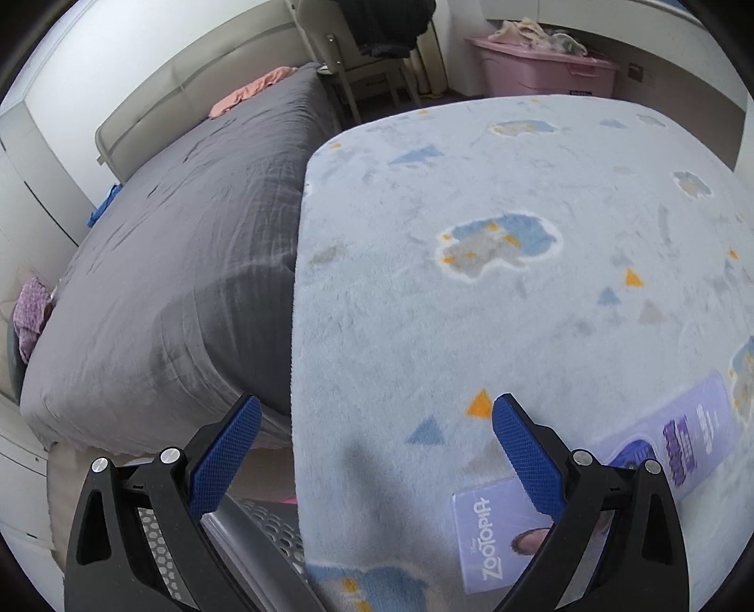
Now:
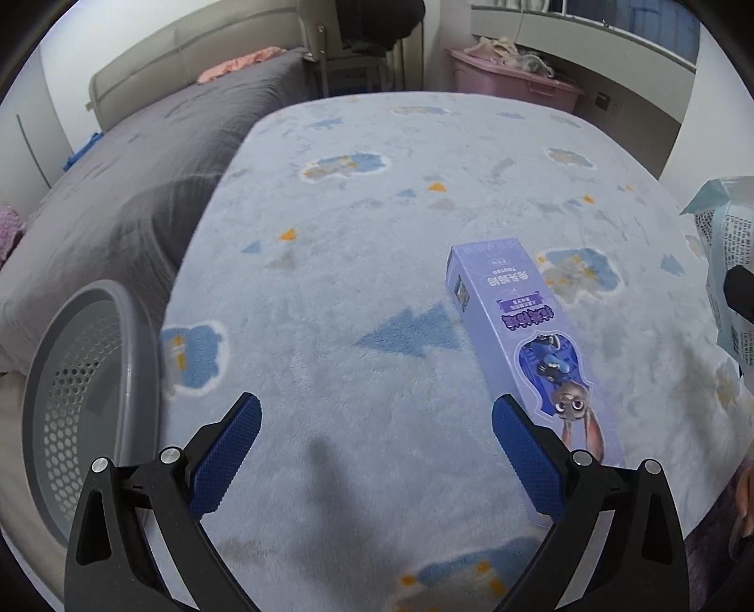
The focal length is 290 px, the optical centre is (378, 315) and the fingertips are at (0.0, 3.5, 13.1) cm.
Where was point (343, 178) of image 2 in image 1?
[514, 271]
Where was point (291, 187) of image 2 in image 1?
[436, 290]
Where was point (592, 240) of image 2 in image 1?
[751, 320]
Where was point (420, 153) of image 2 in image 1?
[580, 210]
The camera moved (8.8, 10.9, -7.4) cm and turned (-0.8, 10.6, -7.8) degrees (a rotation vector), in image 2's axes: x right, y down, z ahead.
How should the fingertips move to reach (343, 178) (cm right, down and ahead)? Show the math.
In image 1: (514, 271)
Lens distortion: too large to triangulate
Depth by eye ≈ 25.0 cm
Right of the camera ≈ -3.3 cm
Down from the camera ≈ -12.9 cm
From the fingertips = (right, down, depth) - fingertips = (-3.3, -12.9, 25.0) - (0.0, 3.5, 13.1) = (-3.3, -16.4, 11.9) cm
Between the fingers? no
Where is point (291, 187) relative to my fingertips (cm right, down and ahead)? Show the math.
In image 1: (436, 290)
Lens distortion: too large to triangulate
Depth by eye ≈ 24.9 cm
Right of the camera ≈ -8.2 cm
Down from the camera ≈ -12.3 cm
From the fingertips = (right, down, depth) - fingertips = (-8.2, -12.3, 24.9) - (0.0, 3.5, 13.1) = (-8.2, -15.8, 11.8) cm
Between the fingers? no
